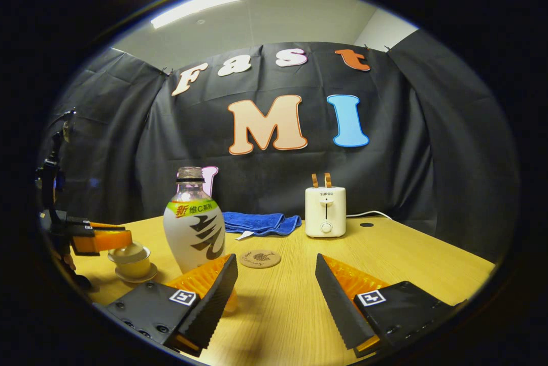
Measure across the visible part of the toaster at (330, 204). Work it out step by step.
Real size ≈ 14.2 cm
Edges: (304, 205), (346, 204)
Size in the image = √((346 − 304)² + (205 − 204)²) = 42 px
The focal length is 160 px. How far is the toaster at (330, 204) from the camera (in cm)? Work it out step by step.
Depth = focal length × real size ÷ size in the image = 160 × 14.2 ÷ 42 = 54.1 cm
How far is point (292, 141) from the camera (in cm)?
80.9
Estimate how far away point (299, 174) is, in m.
0.830
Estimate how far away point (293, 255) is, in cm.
38.4
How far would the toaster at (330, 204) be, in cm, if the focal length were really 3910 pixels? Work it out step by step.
Depth = focal length × real size ÷ size in the image = 3910 × 14.2 ÷ 42 = 1322.0 cm
